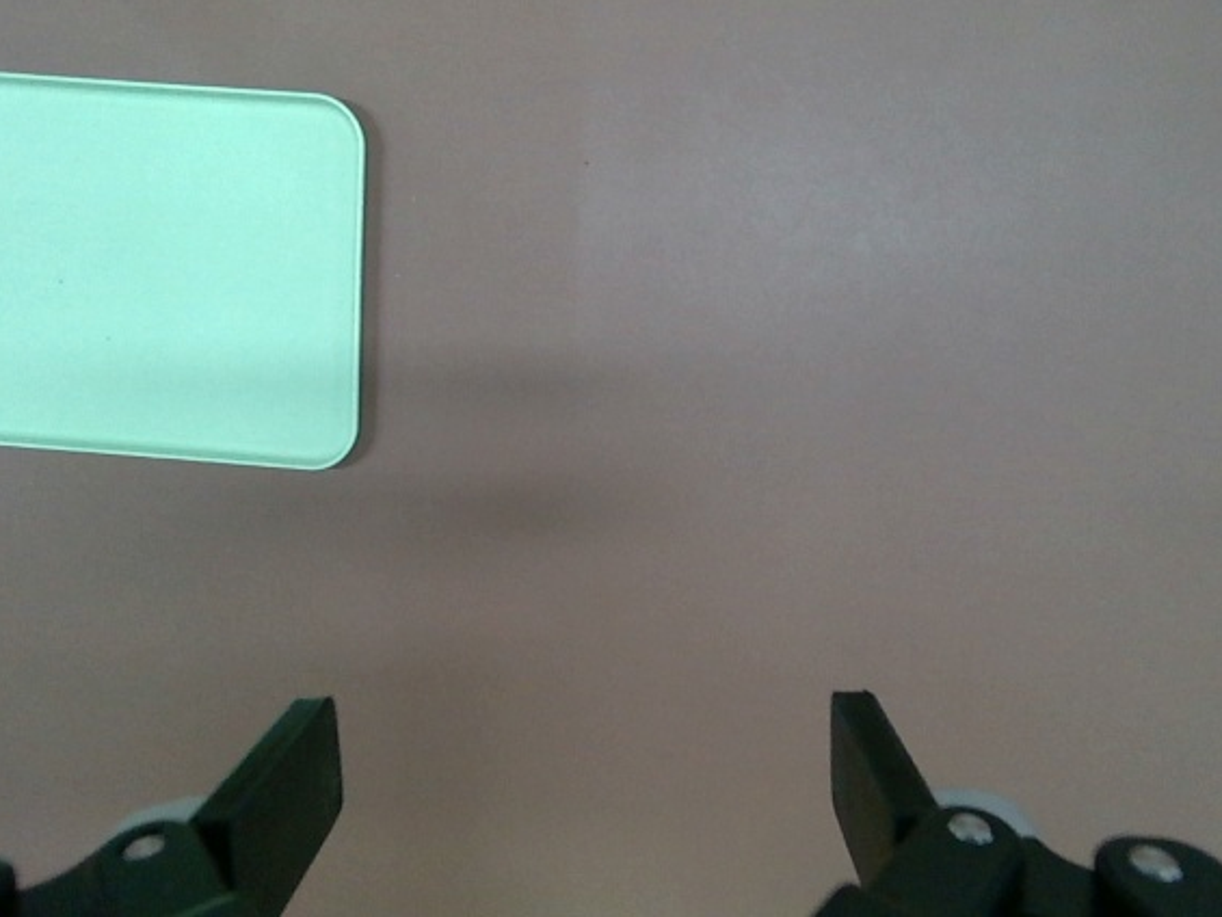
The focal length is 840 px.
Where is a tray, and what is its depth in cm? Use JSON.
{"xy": [152, 241], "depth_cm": 59.7}
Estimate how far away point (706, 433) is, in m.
0.61
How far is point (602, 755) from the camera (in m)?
0.65
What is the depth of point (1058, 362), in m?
0.59
